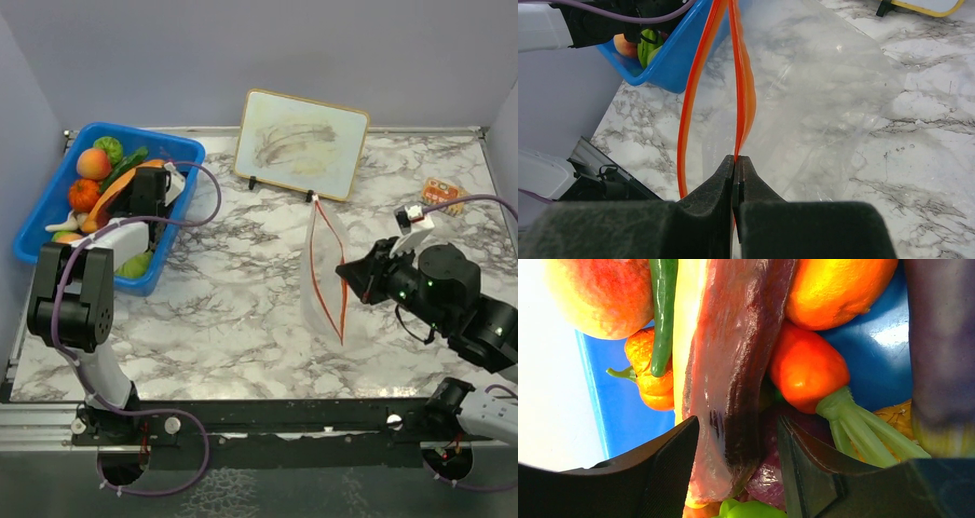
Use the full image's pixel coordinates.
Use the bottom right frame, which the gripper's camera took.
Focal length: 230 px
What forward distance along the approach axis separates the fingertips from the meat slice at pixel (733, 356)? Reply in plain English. 0.009 m in the pointing direction.
